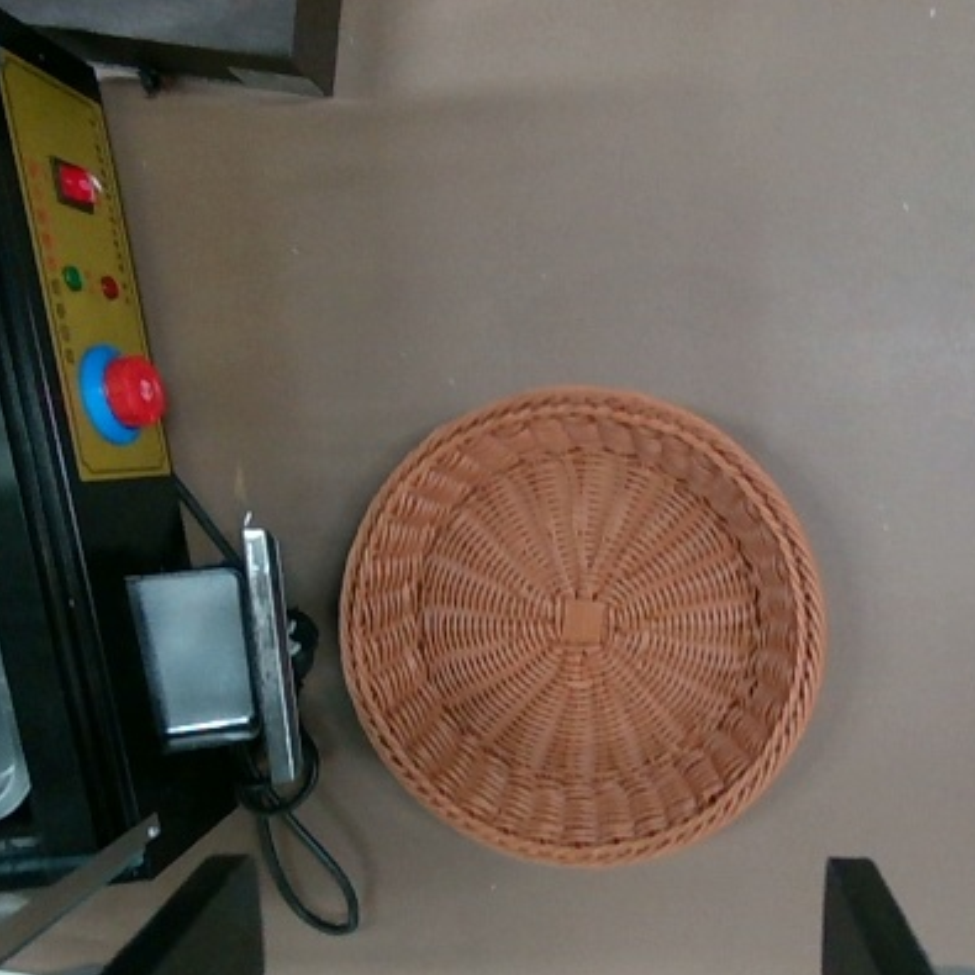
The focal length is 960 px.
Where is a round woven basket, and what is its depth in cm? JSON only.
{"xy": [583, 598], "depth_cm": 60.9}
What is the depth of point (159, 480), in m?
0.60
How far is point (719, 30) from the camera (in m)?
0.57
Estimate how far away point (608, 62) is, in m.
0.58
